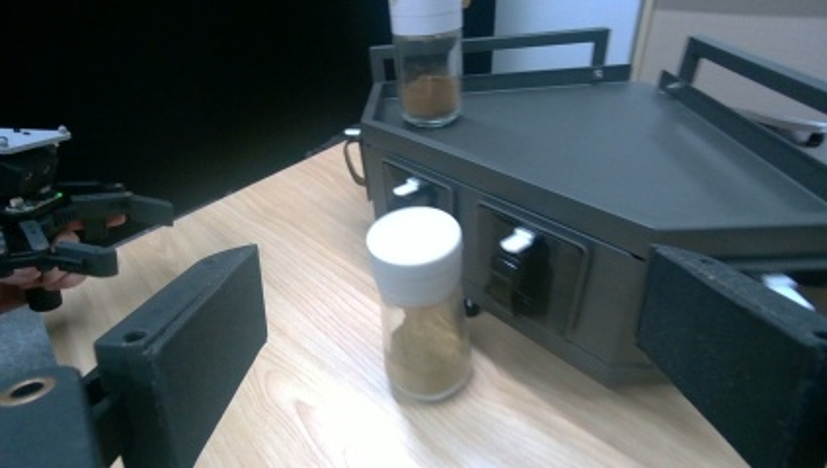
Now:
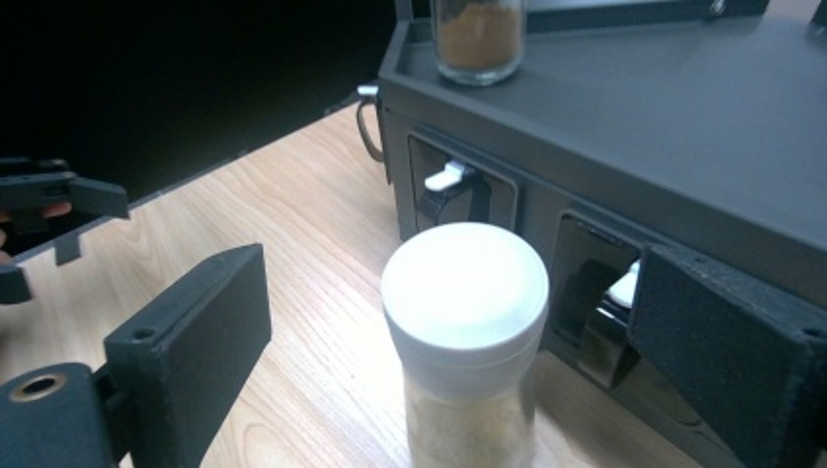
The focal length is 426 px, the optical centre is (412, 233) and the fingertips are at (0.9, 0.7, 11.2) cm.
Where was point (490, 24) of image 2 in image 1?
[436, 87]
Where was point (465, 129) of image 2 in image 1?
[420, 156]
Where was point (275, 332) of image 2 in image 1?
[285, 312]
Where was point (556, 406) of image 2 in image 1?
[489, 346]
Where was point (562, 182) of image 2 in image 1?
[479, 186]
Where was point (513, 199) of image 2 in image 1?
[450, 199]
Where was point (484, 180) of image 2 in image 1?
[434, 190]
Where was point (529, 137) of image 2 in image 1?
[463, 155]
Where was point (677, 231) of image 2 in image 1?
[546, 211]
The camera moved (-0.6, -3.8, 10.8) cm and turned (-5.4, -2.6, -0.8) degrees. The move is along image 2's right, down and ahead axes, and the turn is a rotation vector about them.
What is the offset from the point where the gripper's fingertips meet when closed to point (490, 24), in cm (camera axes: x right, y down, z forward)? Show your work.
Same point in image 1: (436, 87)
Lens distortion: small
Without the rotation = (436, 87) rotated by (5.4, 2.6, 0.8) degrees = (459, 40)
Disparity in x = 459 − 490 = -31 px
Pixels from centre = 459 − 412 = 47 px
Depth = (focal length × move right − pixels from centre × move ahead) ÷ disparity = (426 × (-0.6) − 47 × 10.8) ÷ (-31) = (-255.6 − 507.6) ÷ (-31) = -763.2 ÷ (-31) = 24.6 cm
Right of the camera = (x − centre x) × depth ÷ focal length = (490 − 412) × 24.6 ÷ 426 = 4.5 cm
Down from the camera = (y − centre y) × depth ÷ focal length = (24 − 233) × 24.6 ÷ 426 = -12.1 cm
From the fingertips = (right, down, depth) − fingertips = (4.5, -12.1, 24.6) − (0.9, 0.7, 11.2) = (3.6, -12.8, 13.4) cm
Would the fingertips close on that exact spot? no
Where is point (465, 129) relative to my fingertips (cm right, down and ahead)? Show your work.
Same point in image 1: (420, 156)
Lens distortion: small
Without the rotation = (420, 156) rotated by (5.4, 2.6, 0.8) degrees = (441, 114)
Disparity in x = 441 − 465 = -24 px
Pixels from centre = 441 − 412 = 29 px
Depth = (focal length × move right − pixels from centre × move ahead) ÷ disparity = (426 × (-0.6) − 29 × 10.8) ÷ (-24) = (-255.6 − 313.2) ÷ (-24) = -568.8 ÷ (-24) = 23.7 cm
Right of the camera = (x − centre x) × depth ÷ focal length = (465 − 412) × 23.7 ÷ 426 = 2.9 cm
Down from the camera = (y − centre y) × depth ÷ focal length = (129 − 233) × 23.7 ÷ 426 = -5.8 cm
From the fingertips = (right, down, depth) − fingertips = (2.9, -5.8, 23.7) − (0.9, 0.7, 11.2) = (2.0, -6.5, 12.5) cm
Would the fingertips close on that exact spot? no
